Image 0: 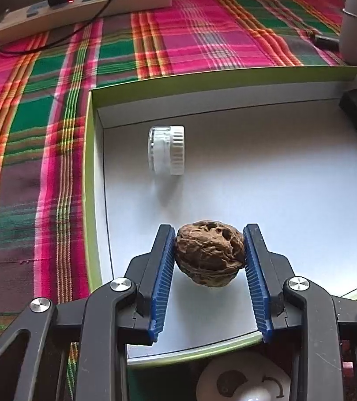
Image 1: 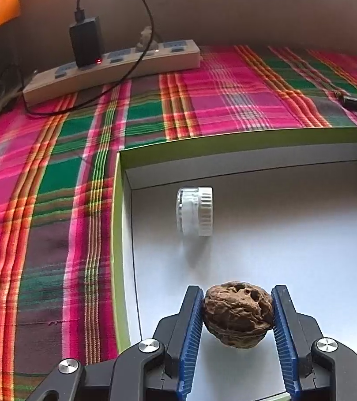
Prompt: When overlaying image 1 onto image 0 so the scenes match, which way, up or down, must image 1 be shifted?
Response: Up

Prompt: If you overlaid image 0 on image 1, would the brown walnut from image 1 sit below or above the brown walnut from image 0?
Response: Below

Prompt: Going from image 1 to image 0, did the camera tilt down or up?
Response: Down

